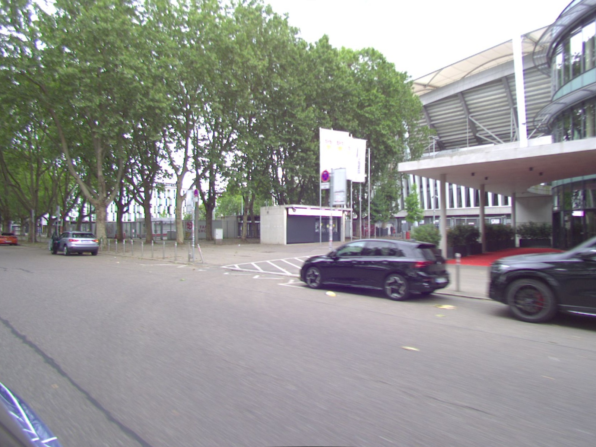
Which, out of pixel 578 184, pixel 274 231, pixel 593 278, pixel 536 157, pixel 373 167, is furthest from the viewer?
pixel 373 167

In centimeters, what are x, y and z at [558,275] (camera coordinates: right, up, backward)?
(448, -87, -623)

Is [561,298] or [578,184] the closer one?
[561,298]

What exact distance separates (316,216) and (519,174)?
20.9 m

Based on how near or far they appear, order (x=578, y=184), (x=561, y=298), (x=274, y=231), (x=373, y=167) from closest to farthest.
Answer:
(x=561, y=298) → (x=578, y=184) → (x=274, y=231) → (x=373, y=167)

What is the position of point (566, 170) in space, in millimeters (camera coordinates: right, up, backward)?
(12394, 2410, -16690)

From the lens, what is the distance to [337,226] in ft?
132

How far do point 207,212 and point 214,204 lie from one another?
210 centimetres

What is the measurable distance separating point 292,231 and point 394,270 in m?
26.4

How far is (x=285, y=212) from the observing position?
1338 inches

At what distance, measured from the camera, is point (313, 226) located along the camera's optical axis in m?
37.1

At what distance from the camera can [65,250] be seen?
24174 mm

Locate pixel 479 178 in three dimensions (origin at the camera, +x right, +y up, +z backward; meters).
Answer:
(9.85, 2.35, -19.73)

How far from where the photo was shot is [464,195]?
6241cm

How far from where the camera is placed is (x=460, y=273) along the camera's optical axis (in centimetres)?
995

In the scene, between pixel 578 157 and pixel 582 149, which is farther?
pixel 578 157

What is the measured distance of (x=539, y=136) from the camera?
6357 centimetres

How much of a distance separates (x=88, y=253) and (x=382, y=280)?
2215cm

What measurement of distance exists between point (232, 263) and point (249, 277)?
5.48 metres

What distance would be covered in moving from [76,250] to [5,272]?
9639 mm

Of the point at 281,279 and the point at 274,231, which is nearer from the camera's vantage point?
the point at 281,279

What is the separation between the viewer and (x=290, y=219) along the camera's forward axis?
34901 mm

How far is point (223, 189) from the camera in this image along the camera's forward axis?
54373mm
